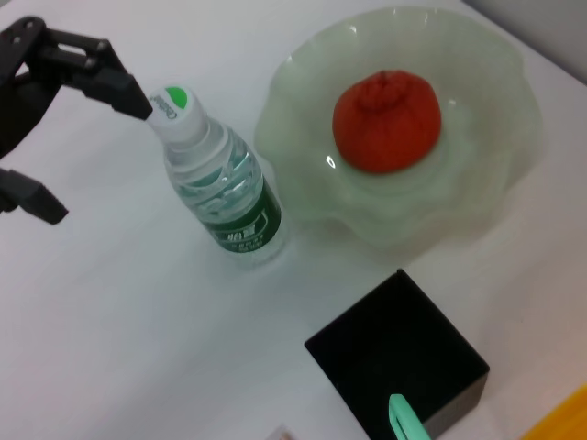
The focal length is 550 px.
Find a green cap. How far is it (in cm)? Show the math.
Position in the image: (175, 102)
Endpoints: (177, 85), (177, 143)
Size in the image = 143 - 85 = 58 px
Actual size ≈ 3.4 cm
Distance from the camera = focal length · actual size / size in the image = 550 · 3.4 / 58 = 32.2 cm
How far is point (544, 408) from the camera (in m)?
0.37
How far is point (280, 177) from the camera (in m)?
0.44
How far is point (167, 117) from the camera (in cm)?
32.1
